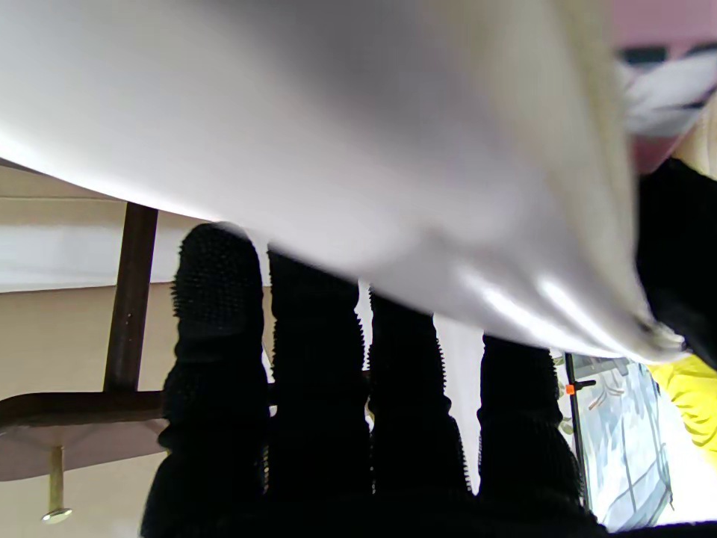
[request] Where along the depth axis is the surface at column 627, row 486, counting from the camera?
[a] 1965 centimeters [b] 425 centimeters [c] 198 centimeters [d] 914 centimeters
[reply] [c]
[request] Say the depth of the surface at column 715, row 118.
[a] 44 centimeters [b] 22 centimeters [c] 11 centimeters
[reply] [b]
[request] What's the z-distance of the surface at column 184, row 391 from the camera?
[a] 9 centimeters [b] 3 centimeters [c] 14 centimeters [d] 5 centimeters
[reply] [a]
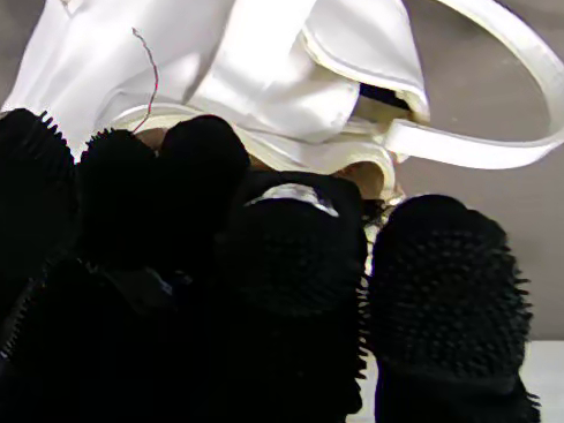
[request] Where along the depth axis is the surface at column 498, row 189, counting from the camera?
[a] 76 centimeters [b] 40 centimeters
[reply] [b]
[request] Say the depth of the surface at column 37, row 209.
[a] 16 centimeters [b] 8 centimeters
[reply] [b]
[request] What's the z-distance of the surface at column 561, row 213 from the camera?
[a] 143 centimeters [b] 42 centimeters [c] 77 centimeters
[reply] [b]
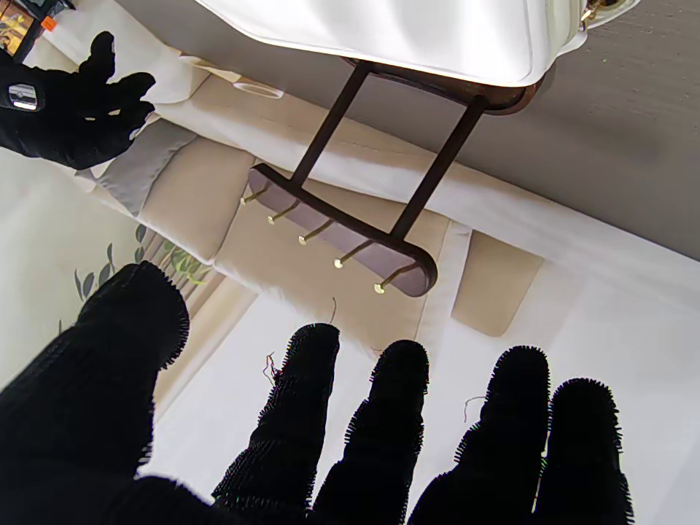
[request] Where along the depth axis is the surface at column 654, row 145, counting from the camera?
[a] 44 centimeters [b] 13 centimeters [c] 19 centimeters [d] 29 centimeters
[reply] [d]
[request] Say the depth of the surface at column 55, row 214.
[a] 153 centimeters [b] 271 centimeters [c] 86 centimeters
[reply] [c]
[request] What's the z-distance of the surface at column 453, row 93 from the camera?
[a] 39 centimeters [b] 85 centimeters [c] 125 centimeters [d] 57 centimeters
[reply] [a]
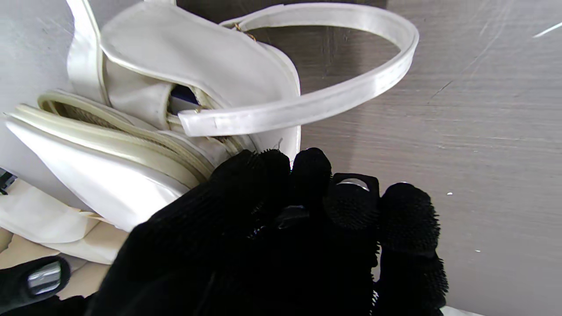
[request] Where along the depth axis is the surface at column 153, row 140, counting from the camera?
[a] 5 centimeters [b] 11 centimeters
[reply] [b]
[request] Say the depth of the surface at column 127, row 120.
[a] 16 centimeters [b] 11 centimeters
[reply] [b]
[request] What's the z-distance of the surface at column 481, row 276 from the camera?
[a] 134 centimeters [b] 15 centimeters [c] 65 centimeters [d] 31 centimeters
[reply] [d]
